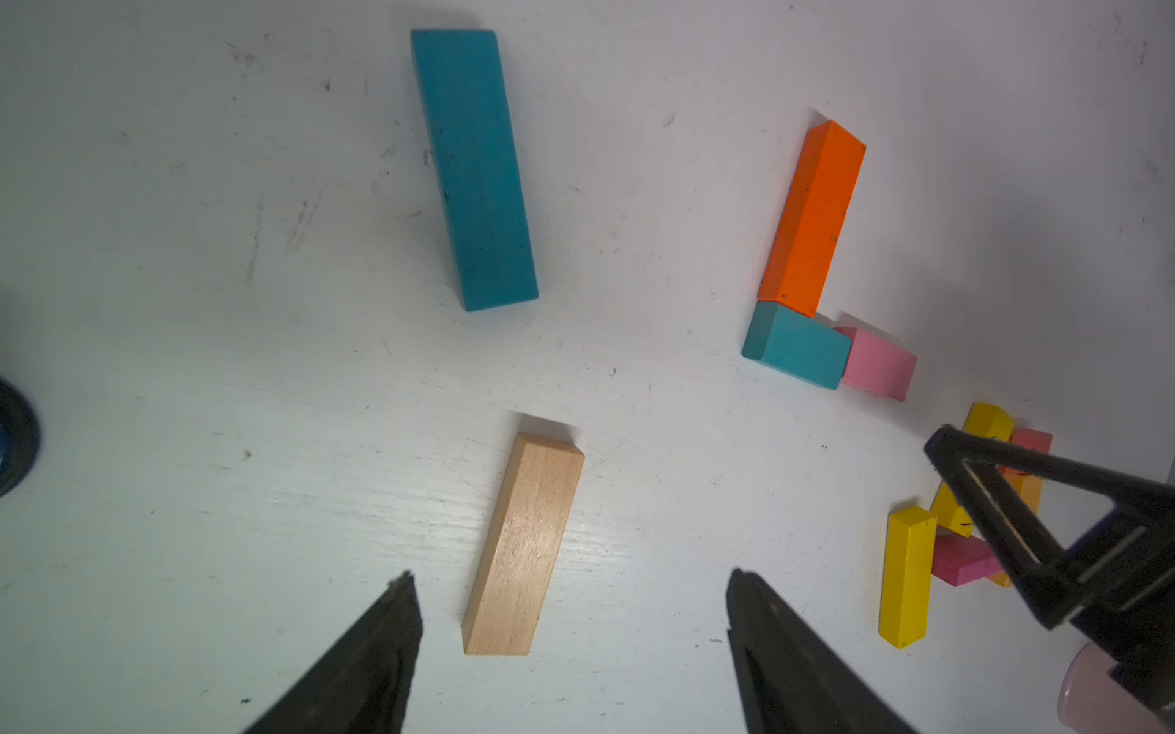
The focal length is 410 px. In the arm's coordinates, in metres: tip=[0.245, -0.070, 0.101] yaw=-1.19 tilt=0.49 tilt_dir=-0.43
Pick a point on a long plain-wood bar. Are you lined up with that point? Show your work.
Long plain-wood bar: at (525, 540)
Going straight down, the gripper lands at: (512, 465)
Gap right in the image ≈ 0.004 m
Gap up in the image ≈ -0.032 m
Image right, in the arm's axes = (cos(yaw), sin(yaw)) = (cos(-1.19), sin(-1.19)) = (0.372, -0.928)
Image up, in the arm's axes = (-sin(yaw), cos(yaw)) = (0.928, 0.372)
Move = gap right × image right + gap up × image up = 0.004 × (0.372, -0.928) + (-0.032) × (0.928, 0.372) = (-0.028, -0.016) m
Goal = tip + move = (0.245, -0.070) + (-0.028, -0.016) = (0.217, -0.086) m
Length of the move = √((-0.028)² + (-0.016)²) = 0.032 m
Lined up (within 0.02 m)? 0.032 ≥ 0.02, so no
